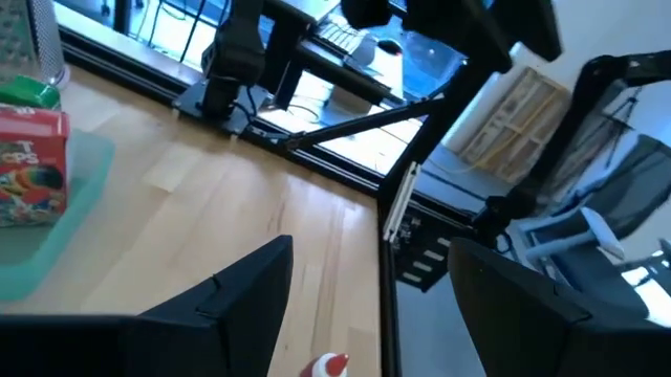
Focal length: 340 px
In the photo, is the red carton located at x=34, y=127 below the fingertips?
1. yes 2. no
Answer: 2.
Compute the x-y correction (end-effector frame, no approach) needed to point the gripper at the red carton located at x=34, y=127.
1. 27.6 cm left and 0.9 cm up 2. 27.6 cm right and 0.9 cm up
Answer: 1.
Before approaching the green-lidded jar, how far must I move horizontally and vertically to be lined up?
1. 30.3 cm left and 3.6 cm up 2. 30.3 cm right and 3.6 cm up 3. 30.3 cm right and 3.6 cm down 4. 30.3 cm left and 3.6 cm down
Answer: 1.
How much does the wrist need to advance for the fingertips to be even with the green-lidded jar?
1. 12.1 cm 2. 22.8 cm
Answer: 2.
